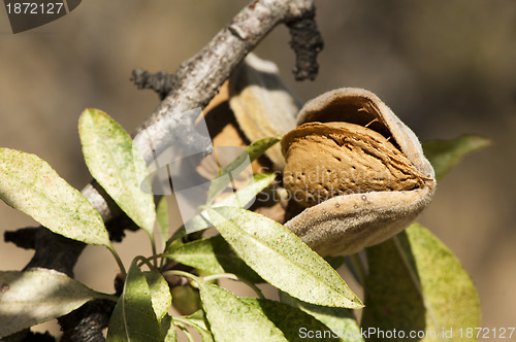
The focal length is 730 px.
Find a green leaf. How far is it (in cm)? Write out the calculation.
Position in the image: (282, 258)
Endpoints: (208, 209), (359, 307)
Size in the image = √((359 - 208)² + (307 - 209)²) = 180 px
True size ≈ 4.2 cm
Depth = focal length · true size / size in the image = 730 · 4.2 / 180 = 17.0 cm
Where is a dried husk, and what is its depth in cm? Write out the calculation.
Position in the image: (366, 157)
Endpoints: (346, 89), (364, 245)
Size in the image = √((364 - 346)² + (245 - 89)²) = 157 px
True size ≈ 3.7 cm
Depth = focal length · true size / size in the image = 730 · 3.7 / 157 = 17.2 cm
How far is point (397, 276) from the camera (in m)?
0.224
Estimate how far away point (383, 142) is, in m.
0.172
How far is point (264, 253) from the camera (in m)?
0.170
